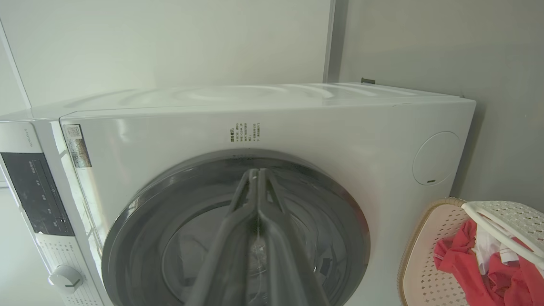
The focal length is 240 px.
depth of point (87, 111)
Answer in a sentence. It's roughly 38.9 cm from the lens.
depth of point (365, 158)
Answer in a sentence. It's roughly 43.7 cm from the lens.
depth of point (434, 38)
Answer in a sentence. It's roughly 57.0 cm from the lens.
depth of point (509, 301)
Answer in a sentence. It's roughly 31.2 cm from the lens.
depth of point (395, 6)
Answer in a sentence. It's roughly 70.1 cm from the lens.
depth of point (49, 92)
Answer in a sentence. It's roughly 83.4 cm from the lens.
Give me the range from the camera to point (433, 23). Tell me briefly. About 57.0 cm.
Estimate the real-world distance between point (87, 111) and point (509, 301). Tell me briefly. Around 70.9 cm, point to point.
